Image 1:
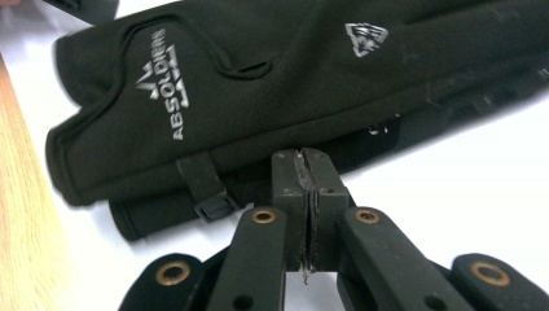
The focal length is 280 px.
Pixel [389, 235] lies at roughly 6.5 centimeters from the camera.
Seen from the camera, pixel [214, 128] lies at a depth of 11.9 centimeters.
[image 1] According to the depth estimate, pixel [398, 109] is 11.0 centimeters from the camera.
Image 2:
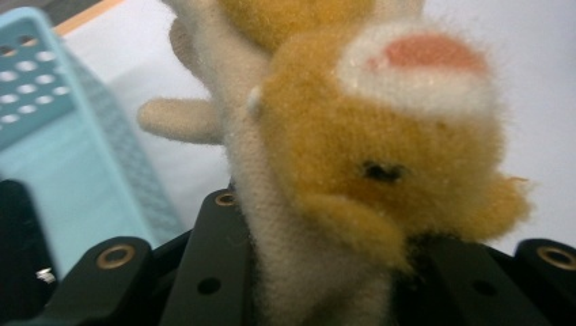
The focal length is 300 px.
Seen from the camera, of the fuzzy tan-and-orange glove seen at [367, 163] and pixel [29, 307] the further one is pixel [29, 307].
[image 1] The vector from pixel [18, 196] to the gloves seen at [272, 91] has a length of 14.6 centimeters.
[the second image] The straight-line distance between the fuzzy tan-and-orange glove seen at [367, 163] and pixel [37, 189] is 28.5 centimeters.
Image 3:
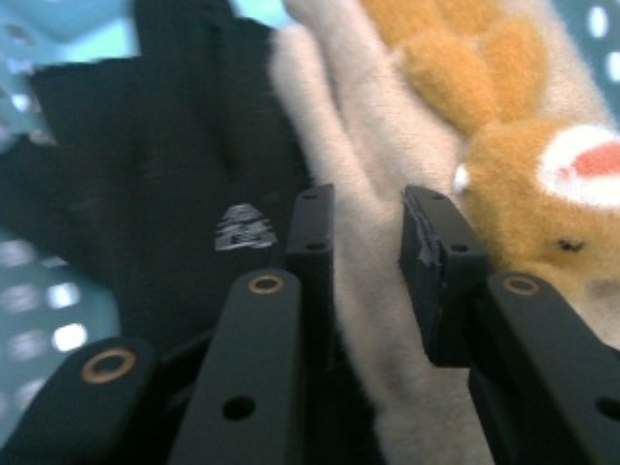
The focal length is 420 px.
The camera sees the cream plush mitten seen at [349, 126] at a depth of 11.6 centimeters.
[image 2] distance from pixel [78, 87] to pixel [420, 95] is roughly 20.4 centimeters
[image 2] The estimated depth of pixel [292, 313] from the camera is 6.7 centimeters.
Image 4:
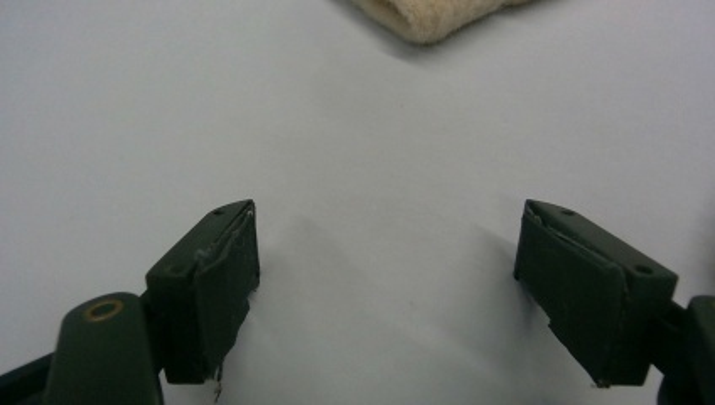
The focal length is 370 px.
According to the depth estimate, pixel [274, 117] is 13.6 centimeters from the camera.
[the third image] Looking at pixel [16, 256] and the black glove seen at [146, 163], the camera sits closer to the black glove seen at [146, 163].
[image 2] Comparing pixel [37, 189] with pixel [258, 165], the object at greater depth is pixel [37, 189].
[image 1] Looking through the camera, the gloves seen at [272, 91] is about 10.6 centimeters away.
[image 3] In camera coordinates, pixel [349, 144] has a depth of 11.6 centimeters.
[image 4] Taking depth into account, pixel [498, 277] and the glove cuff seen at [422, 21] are 9.7 centimeters apart.
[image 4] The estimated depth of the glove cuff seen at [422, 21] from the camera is 13.7 centimeters.
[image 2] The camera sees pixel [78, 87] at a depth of 18.2 centimeters.
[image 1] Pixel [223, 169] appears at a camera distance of 9.9 centimeters.
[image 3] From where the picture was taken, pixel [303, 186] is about 12.4 centimeters away.
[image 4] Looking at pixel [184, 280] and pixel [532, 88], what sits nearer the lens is pixel [184, 280].
